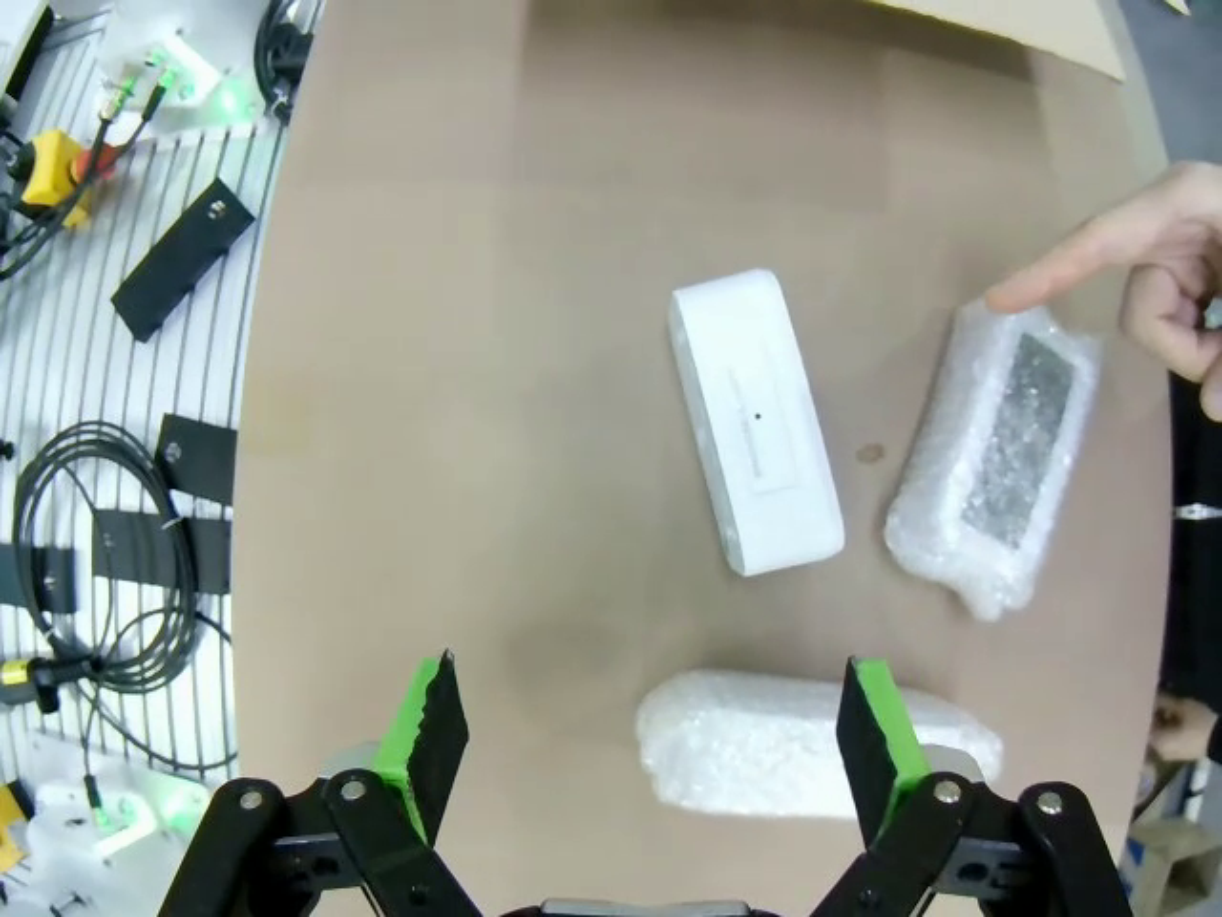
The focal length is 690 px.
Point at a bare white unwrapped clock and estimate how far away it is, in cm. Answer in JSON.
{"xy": [755, 423], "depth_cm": 29.2}
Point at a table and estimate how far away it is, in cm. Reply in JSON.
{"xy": [117, 480], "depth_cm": 49.2}
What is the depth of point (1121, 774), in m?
0.354
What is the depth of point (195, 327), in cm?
51.1
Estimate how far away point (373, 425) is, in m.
0.361
